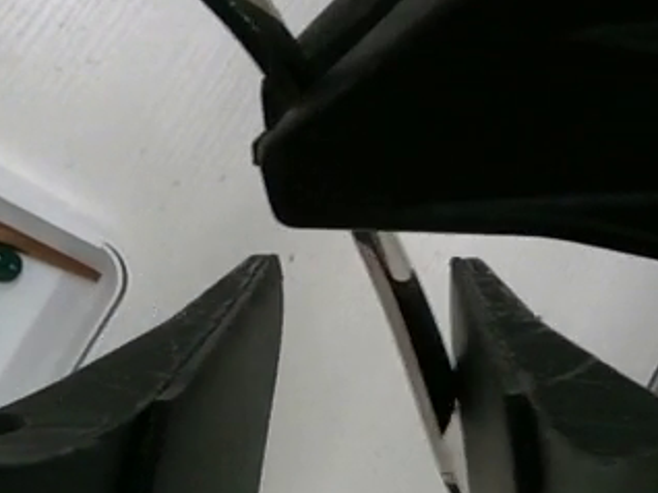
### Tell me if point x=189, y=328 is beyond 9.8 inches from the camera. True or false?
false

### How long would a straight line from point x=472, y=181 to point x=42, y=216 be? (Unit: inches)
11.6 inches

### Can you tell how far point x=226, y=475 is from the camera? (Unit: inches)
4.3 inches

### Estimate depth: point x=110, y=479. (Unit: inches)
2.6 inches

